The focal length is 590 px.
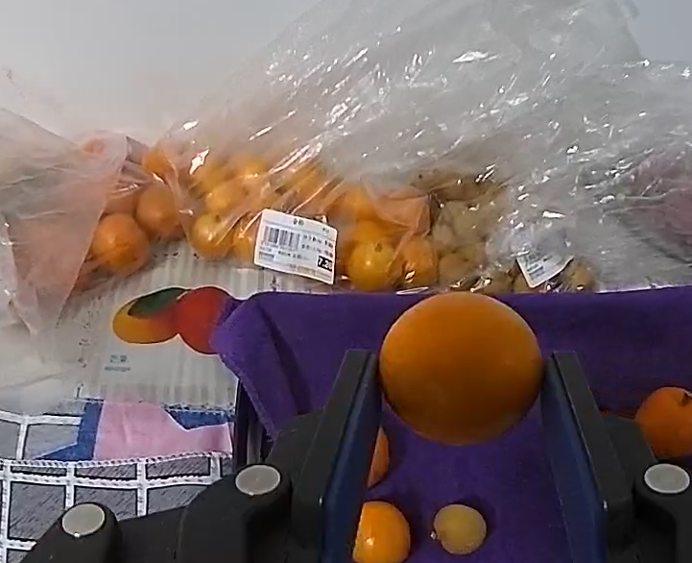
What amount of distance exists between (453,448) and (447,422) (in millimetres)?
209

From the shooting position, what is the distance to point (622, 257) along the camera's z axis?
0.364 m

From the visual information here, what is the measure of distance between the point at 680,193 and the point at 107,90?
1.298ft

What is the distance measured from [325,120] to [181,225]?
127 mm

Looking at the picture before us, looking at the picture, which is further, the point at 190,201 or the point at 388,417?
the point at 190,201

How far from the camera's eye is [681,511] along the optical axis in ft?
0.210

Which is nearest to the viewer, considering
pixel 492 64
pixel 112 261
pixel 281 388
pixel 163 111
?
pixel 281 388

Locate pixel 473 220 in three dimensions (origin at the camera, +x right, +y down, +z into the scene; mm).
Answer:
(81, -39, 371)

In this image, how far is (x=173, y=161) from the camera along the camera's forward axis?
393 millimetres

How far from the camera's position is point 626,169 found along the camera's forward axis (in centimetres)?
32.1

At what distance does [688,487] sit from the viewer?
68 millimetres

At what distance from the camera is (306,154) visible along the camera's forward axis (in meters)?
0.357

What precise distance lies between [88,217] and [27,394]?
0.368ft

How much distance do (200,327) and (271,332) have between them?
61 millimetres

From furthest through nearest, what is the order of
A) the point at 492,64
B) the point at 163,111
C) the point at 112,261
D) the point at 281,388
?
the point at 163,111 → the point at 112,261 → the point at 492,64 → the point at 281,388

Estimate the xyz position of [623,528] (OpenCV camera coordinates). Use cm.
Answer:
(3.5, 3.4, 6.7)

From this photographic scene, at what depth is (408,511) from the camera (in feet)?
0.930

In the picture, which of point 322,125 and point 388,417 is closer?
point 388,417

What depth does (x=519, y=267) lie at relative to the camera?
1.190 ft

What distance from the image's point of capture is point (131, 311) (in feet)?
1.183

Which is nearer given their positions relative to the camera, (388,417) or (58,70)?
(388,417)

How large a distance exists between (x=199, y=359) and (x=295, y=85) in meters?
0.168

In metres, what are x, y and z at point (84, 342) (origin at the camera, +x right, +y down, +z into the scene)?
(-0.164, 0.041, 0.343)
